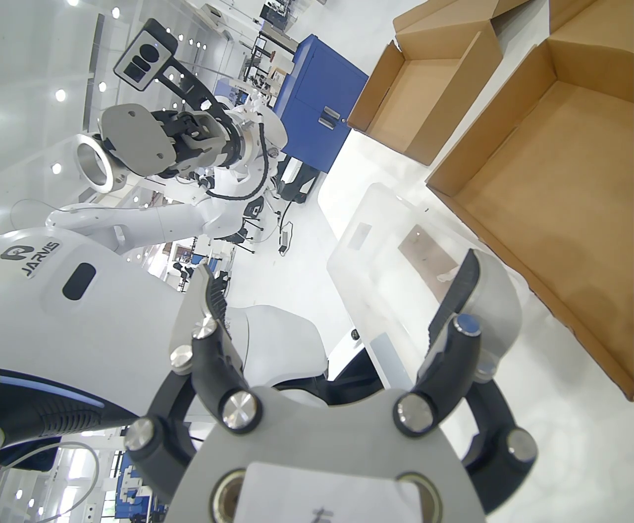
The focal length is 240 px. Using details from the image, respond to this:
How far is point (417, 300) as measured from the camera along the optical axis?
394 mm

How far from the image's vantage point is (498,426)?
0.064 meters

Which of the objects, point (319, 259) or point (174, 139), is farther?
point (319, 259)

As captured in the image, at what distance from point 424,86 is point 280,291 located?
2.616m

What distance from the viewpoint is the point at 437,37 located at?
450mm

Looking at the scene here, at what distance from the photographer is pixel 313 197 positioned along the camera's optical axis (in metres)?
2.850

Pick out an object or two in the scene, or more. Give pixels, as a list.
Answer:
- ring (95, 163)
- clear bin (396, 246)

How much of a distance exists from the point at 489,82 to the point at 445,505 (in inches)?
20.91

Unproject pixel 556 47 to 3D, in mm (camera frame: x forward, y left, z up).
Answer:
(249, -267, 237)

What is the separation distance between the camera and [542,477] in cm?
21.1

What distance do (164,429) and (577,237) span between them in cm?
36.6

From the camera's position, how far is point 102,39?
3276 millimetres

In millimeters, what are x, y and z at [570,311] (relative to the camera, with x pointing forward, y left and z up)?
(232, -249, -63)

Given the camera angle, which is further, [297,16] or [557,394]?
[297,16]

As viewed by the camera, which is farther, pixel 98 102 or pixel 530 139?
pixel 98 102

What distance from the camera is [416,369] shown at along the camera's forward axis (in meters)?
0.361

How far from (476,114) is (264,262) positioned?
3.469 m

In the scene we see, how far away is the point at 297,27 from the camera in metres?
4.151
